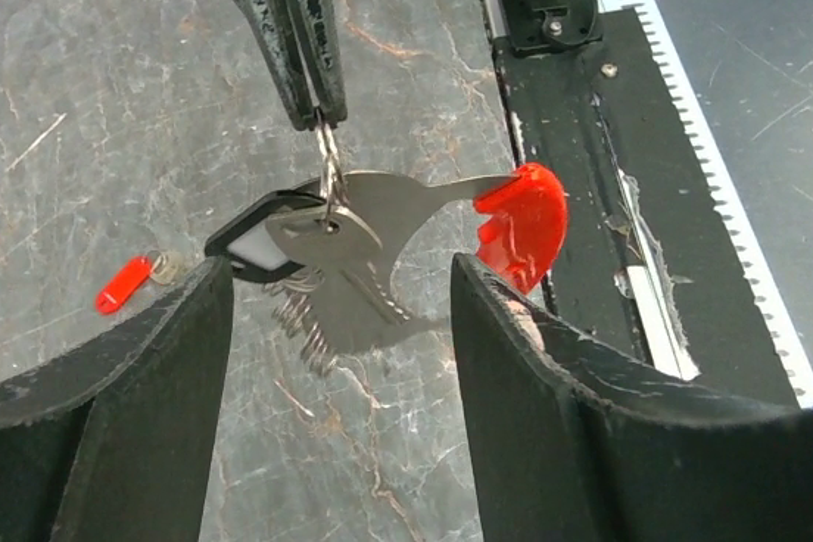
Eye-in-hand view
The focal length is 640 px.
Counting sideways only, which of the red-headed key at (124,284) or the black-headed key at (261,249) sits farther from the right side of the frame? the red-headed key
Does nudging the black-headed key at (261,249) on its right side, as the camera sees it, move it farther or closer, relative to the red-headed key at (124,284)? closer
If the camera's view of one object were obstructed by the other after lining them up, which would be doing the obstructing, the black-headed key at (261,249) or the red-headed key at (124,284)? the black-headed key
